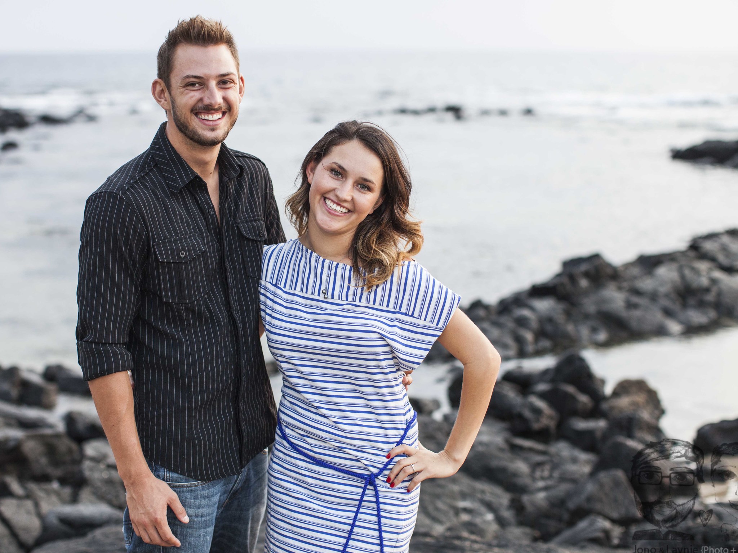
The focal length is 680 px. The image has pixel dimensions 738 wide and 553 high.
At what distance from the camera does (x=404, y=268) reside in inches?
90.0

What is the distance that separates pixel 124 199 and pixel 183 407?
73 centimetres

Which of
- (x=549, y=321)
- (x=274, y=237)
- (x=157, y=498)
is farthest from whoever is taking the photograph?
(x=549, y=321)

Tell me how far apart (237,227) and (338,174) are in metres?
0.43

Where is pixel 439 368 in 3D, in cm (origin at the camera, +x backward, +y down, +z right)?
(-890, 121, 93)

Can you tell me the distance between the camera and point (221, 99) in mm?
2287

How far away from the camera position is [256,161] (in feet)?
8.93

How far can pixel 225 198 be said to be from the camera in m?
2.45

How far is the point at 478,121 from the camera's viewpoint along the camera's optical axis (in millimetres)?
43474

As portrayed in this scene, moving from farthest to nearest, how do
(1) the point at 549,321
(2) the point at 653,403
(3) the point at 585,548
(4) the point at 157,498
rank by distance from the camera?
(1) the point at 549,321
(2) the point at 653,403
(3) the point at 585,548
(4) the point at 157,498

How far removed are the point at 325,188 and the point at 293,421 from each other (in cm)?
82

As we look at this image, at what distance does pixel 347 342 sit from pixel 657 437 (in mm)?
5410

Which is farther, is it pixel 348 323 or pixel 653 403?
pixel 653 403

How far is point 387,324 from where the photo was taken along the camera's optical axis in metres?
2.21

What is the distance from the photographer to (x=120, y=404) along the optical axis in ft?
6.90

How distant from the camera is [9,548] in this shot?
14.6ft

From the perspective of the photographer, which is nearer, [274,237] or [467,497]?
[274,237]

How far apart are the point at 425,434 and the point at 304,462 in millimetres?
4109

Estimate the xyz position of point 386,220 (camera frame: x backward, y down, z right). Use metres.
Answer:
(-2.40, -0.20, 0.06)

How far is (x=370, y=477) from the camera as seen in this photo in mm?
2259

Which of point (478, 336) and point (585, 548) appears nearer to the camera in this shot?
point (478, 336)

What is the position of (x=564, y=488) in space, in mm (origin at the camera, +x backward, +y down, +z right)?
(-5607, 1741, 1608)

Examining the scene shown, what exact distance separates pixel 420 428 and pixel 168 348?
14.3 ft
